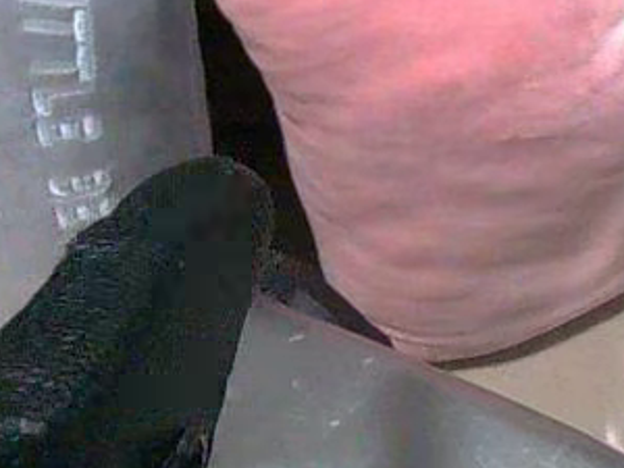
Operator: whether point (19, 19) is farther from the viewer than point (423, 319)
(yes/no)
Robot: No
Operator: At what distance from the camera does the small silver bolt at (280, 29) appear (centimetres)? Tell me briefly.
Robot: The camera can't see the small silver bolt from here.
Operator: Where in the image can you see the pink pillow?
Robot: (452, 100)
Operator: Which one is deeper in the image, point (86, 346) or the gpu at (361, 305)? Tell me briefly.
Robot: I'd need a view that shows the gpu, and this one doesn't.
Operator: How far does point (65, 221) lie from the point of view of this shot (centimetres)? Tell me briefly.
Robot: From the lens, point (65, 221) is about 37 cm away.
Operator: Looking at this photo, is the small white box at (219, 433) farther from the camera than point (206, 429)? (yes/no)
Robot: I can't tell, because I don't see any small white box.
